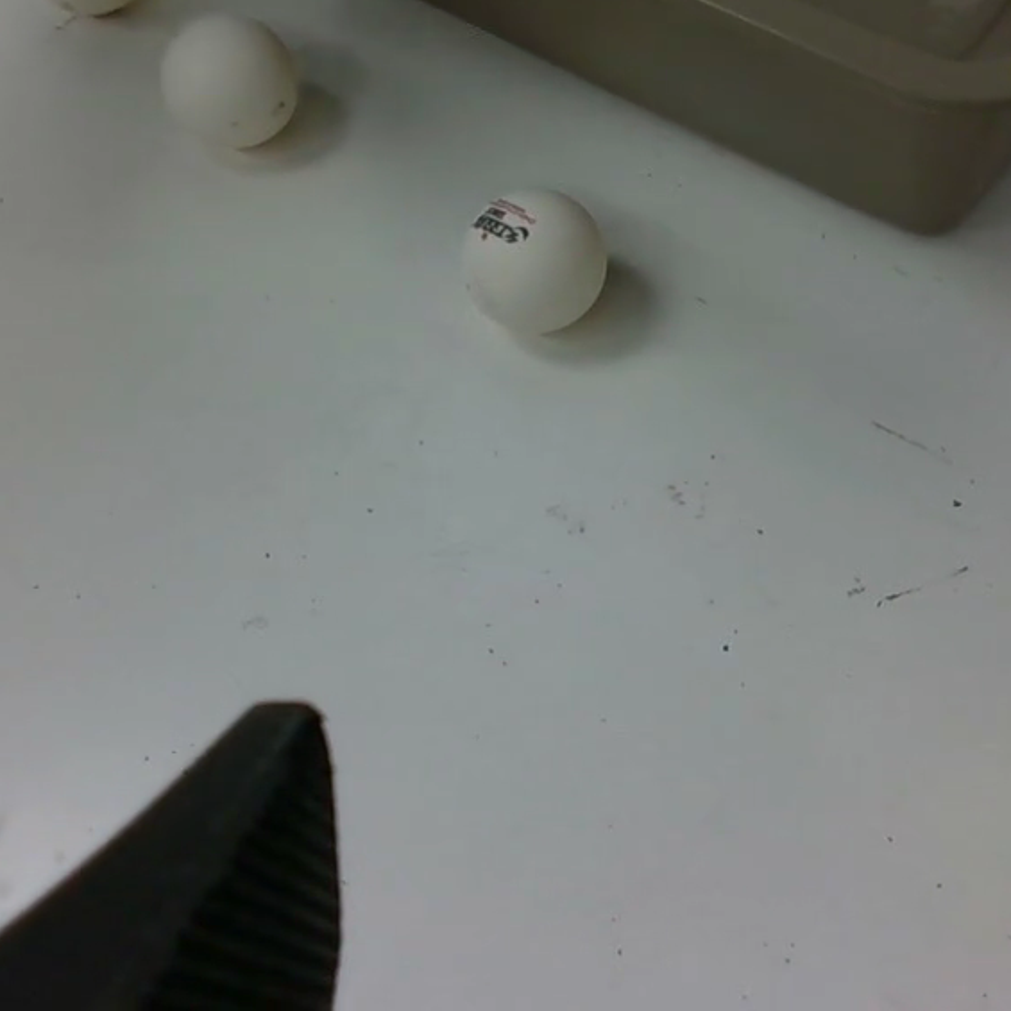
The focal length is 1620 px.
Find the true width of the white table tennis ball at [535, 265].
3.9 centimeters.
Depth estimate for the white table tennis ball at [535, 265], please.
43.2 centimeters.
